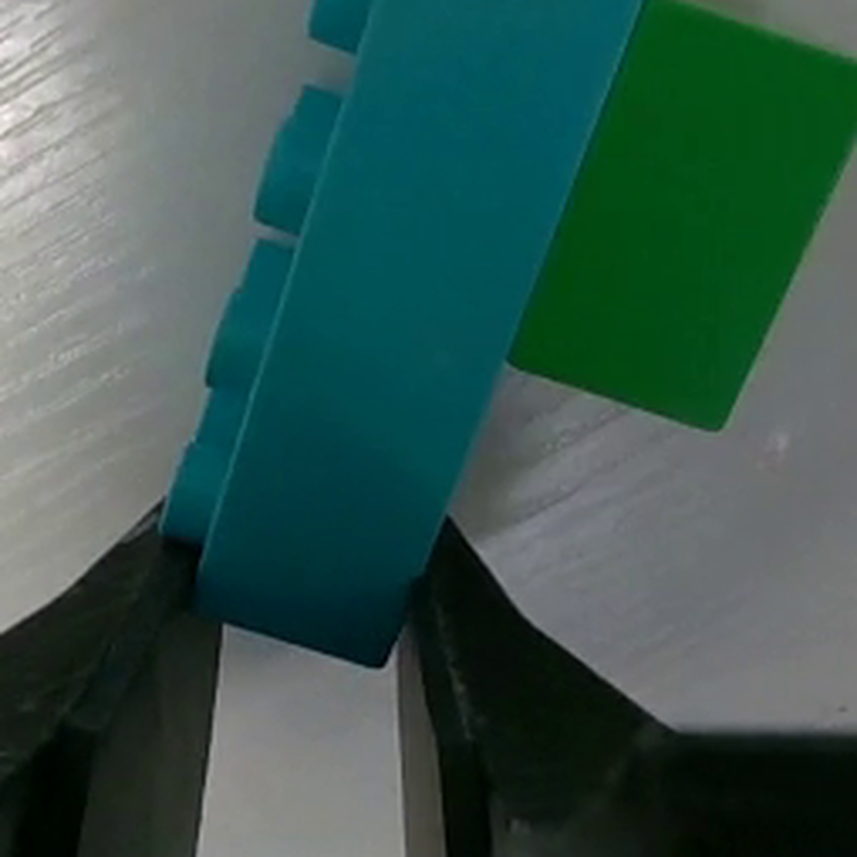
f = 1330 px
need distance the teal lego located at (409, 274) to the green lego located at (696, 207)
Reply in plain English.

Roughly 2.5 cm.

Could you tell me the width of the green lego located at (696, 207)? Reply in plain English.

My estimate is 2.1 cm.

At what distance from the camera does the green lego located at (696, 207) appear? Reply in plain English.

11.1 cm.

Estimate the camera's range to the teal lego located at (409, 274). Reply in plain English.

Around 10.8 cm.

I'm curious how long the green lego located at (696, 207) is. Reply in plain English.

Looks like 3.3 cm.

